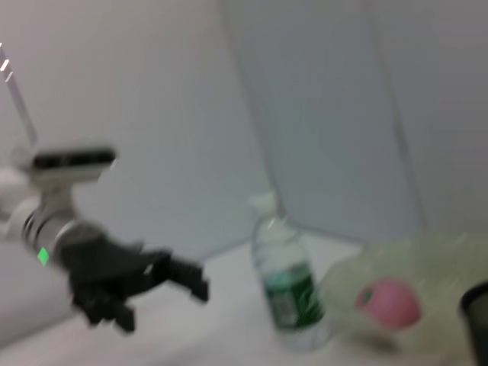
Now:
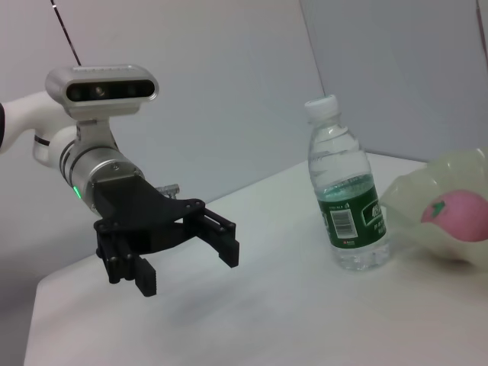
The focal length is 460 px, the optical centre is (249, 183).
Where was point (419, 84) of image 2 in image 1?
[355, 174]
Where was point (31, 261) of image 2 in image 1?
out of view
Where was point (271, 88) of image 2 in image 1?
[223, 169]
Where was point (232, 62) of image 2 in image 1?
[187, 145]
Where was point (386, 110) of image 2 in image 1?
[328, 194]
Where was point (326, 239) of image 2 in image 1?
[270, 321]
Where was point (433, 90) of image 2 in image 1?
[366, 180]
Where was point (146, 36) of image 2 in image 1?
[105, 120]
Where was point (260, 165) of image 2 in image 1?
[212, 241]
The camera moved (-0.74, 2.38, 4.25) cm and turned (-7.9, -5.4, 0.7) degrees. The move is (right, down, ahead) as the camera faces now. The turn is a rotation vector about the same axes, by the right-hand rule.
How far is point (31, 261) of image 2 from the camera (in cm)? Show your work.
Match in image 1: out of view, so can't triangulate
Depth by eye ≈ 77.5 cm
